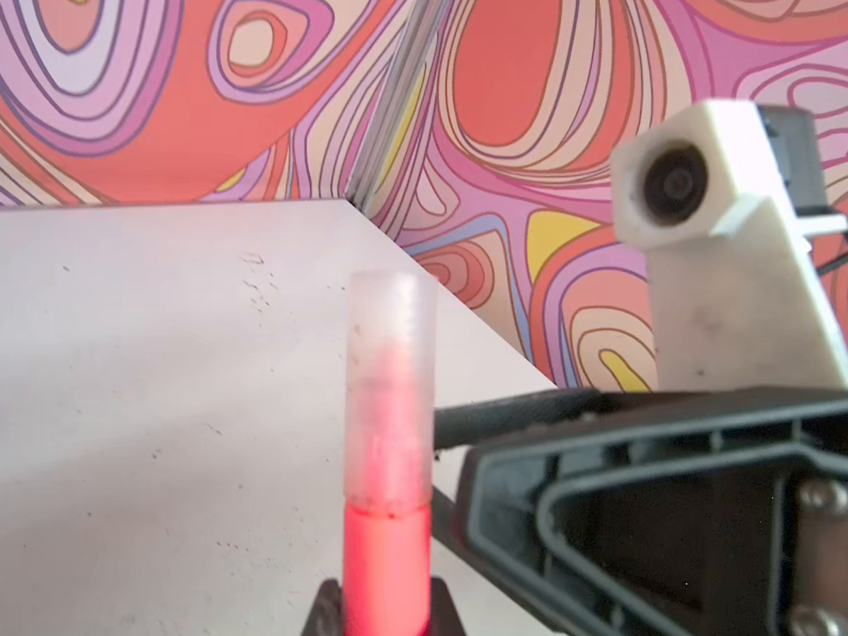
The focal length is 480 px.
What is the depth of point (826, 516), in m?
0.091
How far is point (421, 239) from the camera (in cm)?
80.4
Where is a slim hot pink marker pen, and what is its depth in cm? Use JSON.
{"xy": [379, 615], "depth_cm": 6.8}
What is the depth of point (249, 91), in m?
0.604
